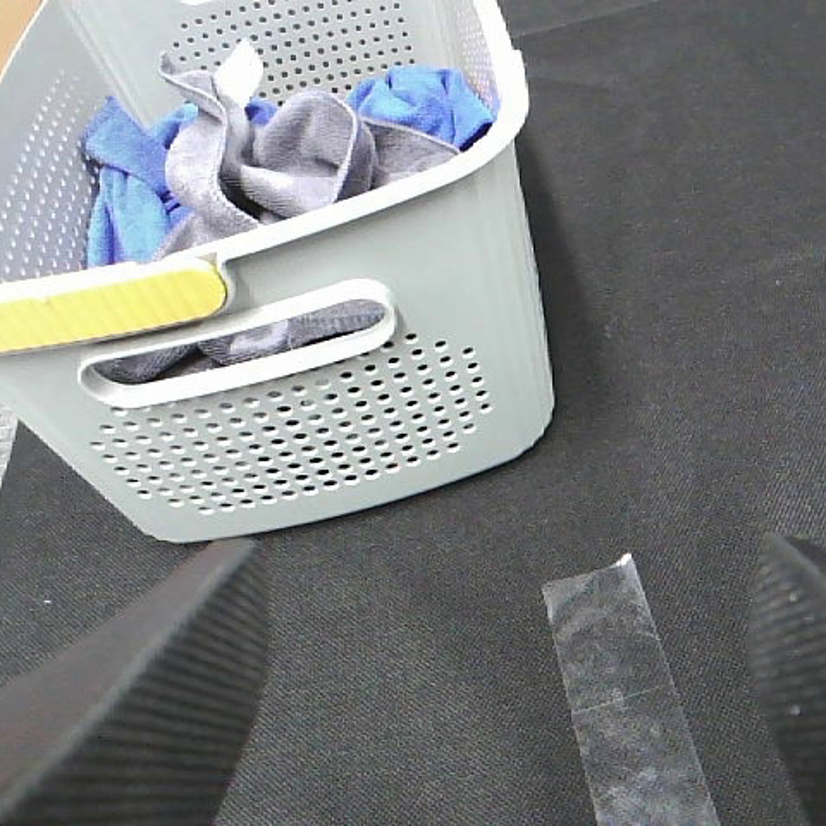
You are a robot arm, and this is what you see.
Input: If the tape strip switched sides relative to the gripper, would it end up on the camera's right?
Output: No
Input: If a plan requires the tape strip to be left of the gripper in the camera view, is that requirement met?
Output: No
